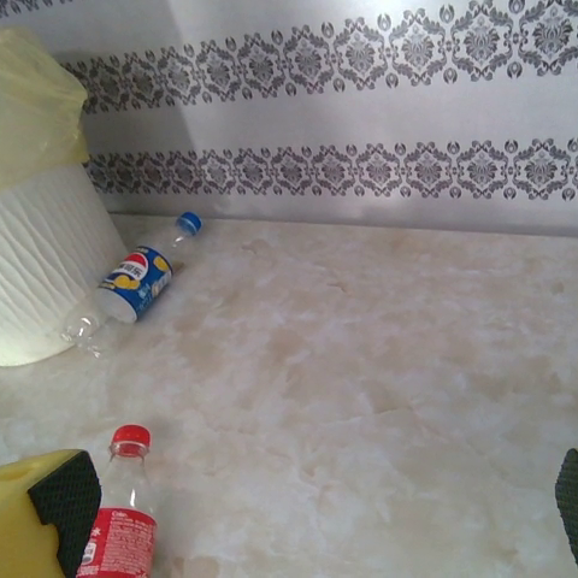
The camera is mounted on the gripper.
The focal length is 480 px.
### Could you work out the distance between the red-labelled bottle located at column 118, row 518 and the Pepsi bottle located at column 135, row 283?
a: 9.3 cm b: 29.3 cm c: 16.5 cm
b

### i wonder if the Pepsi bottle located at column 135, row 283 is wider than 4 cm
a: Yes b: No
a

